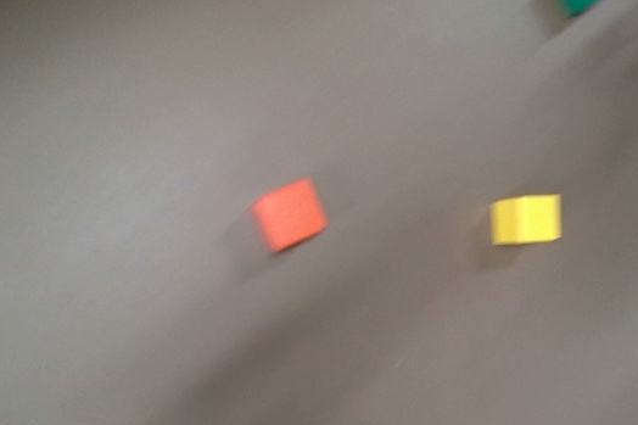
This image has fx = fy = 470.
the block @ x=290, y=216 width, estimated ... 6.0 centimeters
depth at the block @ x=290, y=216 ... 44.1 centimeters
